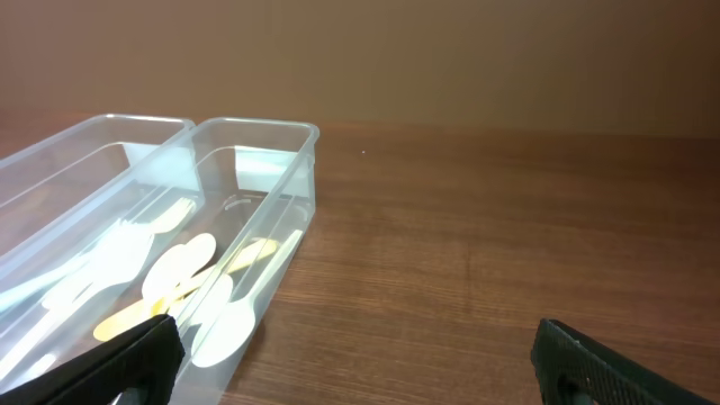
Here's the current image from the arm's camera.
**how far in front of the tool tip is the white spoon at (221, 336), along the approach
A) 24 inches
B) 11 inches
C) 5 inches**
C) 5 inches

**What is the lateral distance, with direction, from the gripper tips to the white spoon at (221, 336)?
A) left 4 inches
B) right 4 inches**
A) left 4 inches

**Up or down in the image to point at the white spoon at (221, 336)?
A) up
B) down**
B) down

